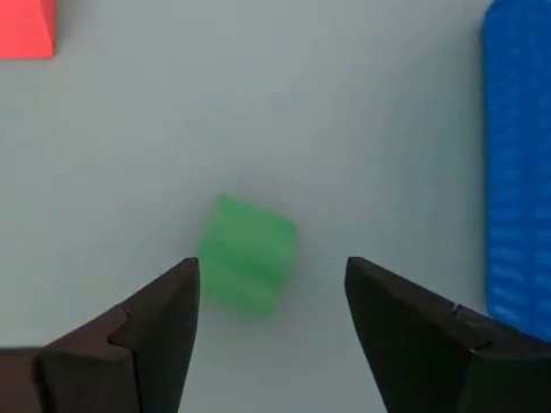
If an outpainting tool extended the scene outward past the small green block located at column 247, row 255, away from the red block located at column 5, row 26, which border would grow, right or left?
A) left
B) right
B)

To move the red block located at column 5, row 26 to the centre of the picture, should it be slid left or right?
A) left
B) right
B)

If y counts upward from the bottom of the image, does max(y of the small green block located at column 247, row 255, y of the red block located at column 5, row 26) equal the y of the small green block located at column 247, row 255?
A) yes
B) no
B)

Measuring in pixels up from the bottom edge of the photo, is the small green block located at column 247, row 255 at a greater height than the red block located at column 5, row 26?
A) yes
B) no
B)

